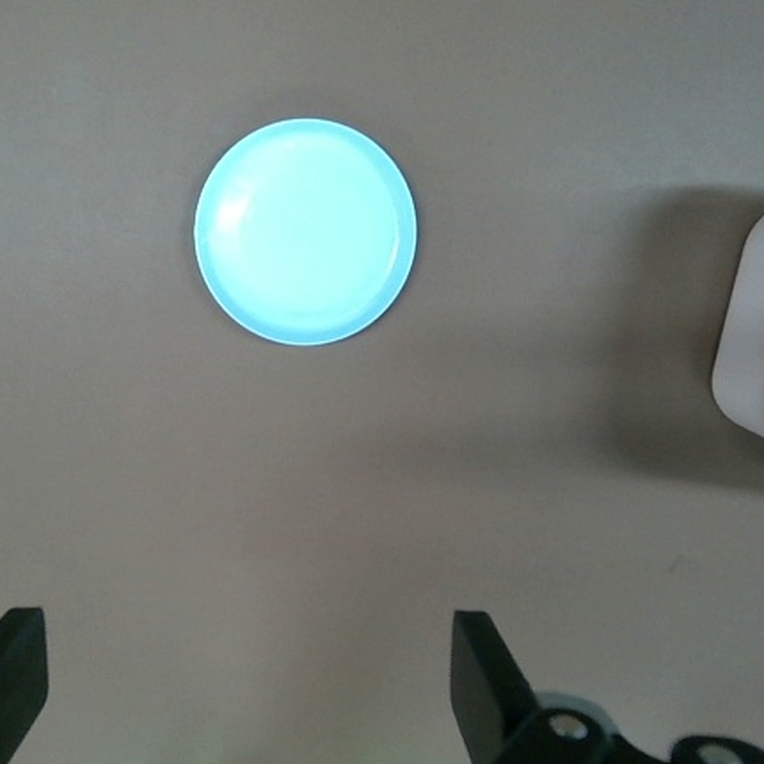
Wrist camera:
Input: Is the blue plate small enough across to fit a 32cm opening? Yes or no?
Output: Yes.
